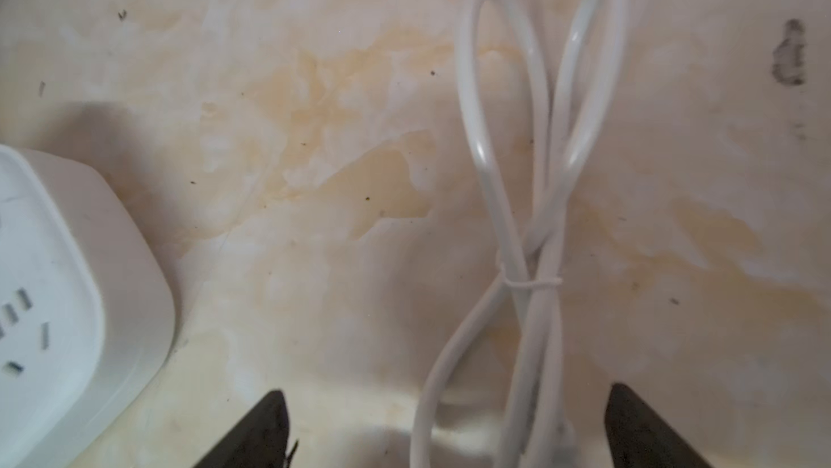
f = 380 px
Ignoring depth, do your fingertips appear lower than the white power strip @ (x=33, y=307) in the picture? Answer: Yes.
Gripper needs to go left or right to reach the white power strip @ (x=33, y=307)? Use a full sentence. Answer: Aligning the TCP with the white power strip @ (x=33, y=307) requires a shift to the left.
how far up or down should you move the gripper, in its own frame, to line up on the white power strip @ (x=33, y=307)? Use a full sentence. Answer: To bring the jaws onto the white power strip @ (x=33, y=307) vertically in the wrist view, the gripper should travel 4 mm up.
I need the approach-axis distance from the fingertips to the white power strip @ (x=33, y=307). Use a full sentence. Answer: To be level with the white power strip @ (x=33, y=307), the gripper must still advance 32 mm.
